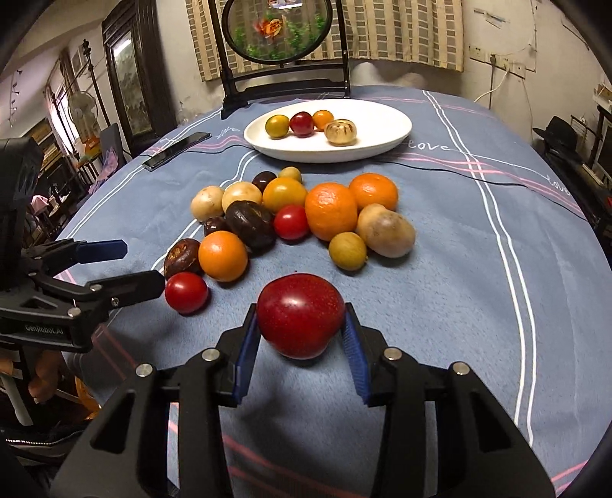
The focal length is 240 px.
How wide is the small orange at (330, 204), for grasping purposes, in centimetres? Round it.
Maybe 4 centimetres.
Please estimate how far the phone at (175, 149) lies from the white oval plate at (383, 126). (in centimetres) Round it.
That's roughly 41 centimetres.
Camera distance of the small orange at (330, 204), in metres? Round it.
Depth: 0.17 metres.
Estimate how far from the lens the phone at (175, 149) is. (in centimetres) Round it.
42 centimetres, roughly.
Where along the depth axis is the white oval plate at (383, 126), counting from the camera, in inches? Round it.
The camera is 13 inches from the white oval plate at (383, 126).
